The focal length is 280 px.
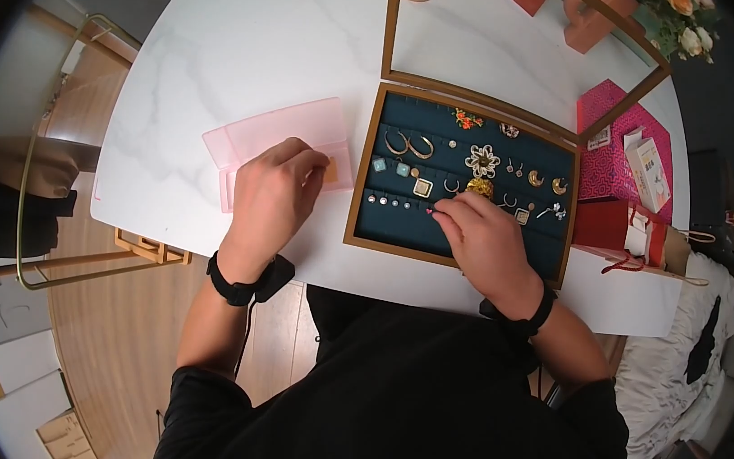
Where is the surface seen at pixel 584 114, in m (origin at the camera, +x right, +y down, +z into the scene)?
(0.395, -0.221, 0.359)

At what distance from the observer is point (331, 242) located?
41.0 cm

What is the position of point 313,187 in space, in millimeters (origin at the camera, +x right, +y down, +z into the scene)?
(-60, -47, 306)

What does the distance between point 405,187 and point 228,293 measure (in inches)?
10.48

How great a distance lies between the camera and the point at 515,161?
0.370 meters

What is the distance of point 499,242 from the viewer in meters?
0.259

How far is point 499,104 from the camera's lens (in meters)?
0.366

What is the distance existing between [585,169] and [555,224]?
0.386ft

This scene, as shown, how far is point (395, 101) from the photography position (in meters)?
0.378

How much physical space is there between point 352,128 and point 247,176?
19.9 cm

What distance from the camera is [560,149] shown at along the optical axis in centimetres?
36.4

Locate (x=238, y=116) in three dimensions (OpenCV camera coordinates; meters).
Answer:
(-0.215, -0.193, 0.404)

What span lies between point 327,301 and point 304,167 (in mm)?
302

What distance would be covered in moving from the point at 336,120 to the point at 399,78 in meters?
0.116

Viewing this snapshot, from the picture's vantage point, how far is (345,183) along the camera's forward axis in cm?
40.4

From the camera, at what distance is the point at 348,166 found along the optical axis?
0.402 metres

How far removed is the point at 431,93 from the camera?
0.375 meters

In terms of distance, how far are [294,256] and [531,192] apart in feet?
1.237
